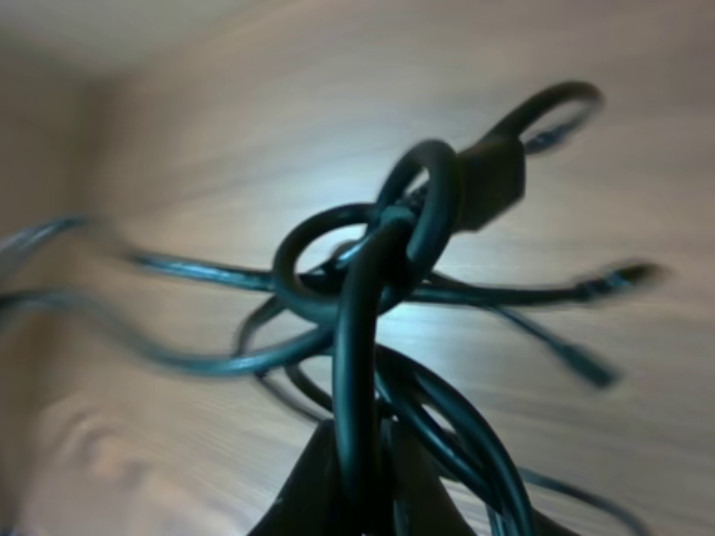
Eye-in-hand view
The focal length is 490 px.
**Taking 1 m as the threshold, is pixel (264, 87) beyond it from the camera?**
no

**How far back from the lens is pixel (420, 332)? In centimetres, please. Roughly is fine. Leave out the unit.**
43

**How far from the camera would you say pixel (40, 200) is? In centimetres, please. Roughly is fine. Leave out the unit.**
84

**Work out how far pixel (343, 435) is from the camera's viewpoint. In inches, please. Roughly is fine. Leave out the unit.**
3

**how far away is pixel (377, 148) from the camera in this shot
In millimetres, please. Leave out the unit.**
491

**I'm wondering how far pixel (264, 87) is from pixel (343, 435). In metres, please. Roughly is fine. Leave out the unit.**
0.60

